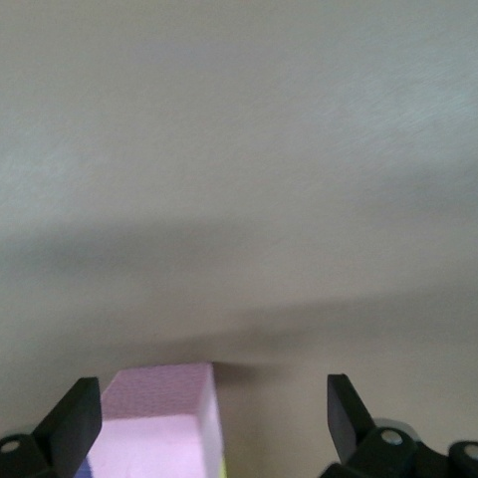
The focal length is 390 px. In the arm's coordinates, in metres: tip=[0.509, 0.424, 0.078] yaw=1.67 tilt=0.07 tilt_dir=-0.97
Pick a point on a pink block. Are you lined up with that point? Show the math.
Pink block: at (161, 420)
Going straight down, the gripper lands at: (229, 316)
Gap right in the picture ≈ -0.029 m
Gap up in the picture ≈ -0.031 m
Picture right, in the arm's axes = (cos(yaw), sin(yaw)) = (cos(1.67), sin(1.67)) = (-0.099, 0.995)
Picture up, in the arm's axes = (-sin(yaw), cos(yaw)) = (-0.995, -0.099)
Move = gap right × picture right + gap up × picture up = -0.029 × (-0.099, 0.995) + (-0.031) × (-0.995, -0.099) = (0.034, -0.026) m
Target = tip + move = (0.509, 0.424) + (0.034, -0.026) = (0.543, 0.398) m
Distance to move = √(0.034² + (-0.026)²) = 0.043 m
Lined up (within 0.02 m)? 0.043 ≥ 0.02, so no
